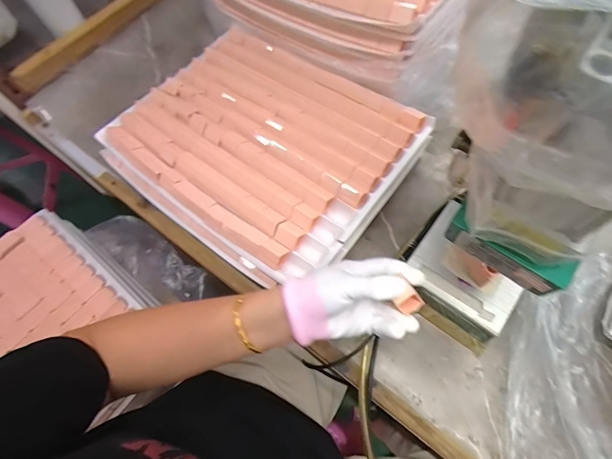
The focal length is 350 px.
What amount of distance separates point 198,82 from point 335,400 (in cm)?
54.3

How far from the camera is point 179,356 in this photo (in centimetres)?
35.2

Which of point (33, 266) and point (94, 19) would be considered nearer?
point (33, 266)

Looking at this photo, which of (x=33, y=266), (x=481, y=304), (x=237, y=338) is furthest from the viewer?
(x=33, y=266)

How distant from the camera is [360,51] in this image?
1.531 ft

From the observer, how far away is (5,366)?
0.302 m

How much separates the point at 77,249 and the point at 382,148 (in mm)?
536

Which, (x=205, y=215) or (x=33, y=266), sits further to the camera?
(x=33, y=266)

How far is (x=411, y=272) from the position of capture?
1.145 ft

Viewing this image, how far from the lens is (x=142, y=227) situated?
731mm

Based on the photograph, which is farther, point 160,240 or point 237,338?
point 160,240

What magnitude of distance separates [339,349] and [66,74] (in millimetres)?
736

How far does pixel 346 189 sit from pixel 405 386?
0.245 m

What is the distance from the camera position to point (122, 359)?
1.149 ft

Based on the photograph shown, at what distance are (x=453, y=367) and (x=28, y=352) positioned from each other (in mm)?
428

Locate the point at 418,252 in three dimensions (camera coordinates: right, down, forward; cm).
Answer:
(13.8, 2.8, 42.5)

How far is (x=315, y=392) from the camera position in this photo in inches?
20.34

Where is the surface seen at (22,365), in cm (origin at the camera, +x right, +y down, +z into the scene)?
(-23.7, 11.4, 30.7)

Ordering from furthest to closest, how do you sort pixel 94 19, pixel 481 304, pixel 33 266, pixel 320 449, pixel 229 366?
pixel 94 19 → pixel 33 266 → pixel 229 366 → pixel 320 449 → pixel 481 304

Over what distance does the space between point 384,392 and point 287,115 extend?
15.10 inches

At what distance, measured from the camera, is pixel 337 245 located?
42.7cm

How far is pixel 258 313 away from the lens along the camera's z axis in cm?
33.8

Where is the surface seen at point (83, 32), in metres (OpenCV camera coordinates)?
(-0.426, -0.378, 0.684)
